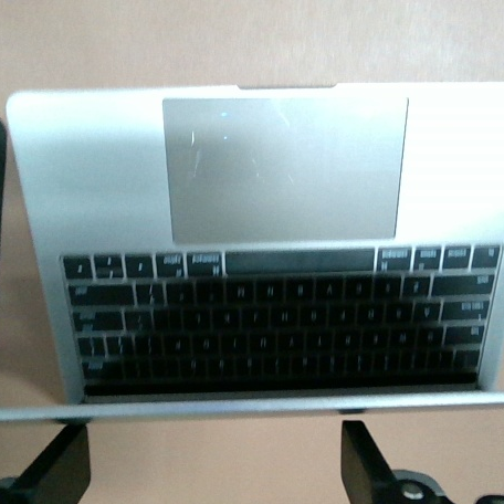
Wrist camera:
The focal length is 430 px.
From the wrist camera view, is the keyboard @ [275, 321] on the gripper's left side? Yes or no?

No

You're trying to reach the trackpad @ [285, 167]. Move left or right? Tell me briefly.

The trackpad @ [285, 167] is positioned to the gripper's right.

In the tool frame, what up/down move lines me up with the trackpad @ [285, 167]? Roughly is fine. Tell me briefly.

You'd move 11 cm up.

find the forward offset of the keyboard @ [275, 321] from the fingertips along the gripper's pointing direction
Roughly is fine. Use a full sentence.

The axial distance from the jaws to the keyboard @ [275, 321] is 12 cm.

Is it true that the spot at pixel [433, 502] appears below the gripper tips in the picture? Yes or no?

Yes.

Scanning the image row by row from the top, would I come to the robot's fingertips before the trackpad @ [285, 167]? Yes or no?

No.

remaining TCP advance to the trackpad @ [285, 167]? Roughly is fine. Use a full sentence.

For the fingertips to be even with the trackpad @ [285, 167], the arm must advance 9 cm.

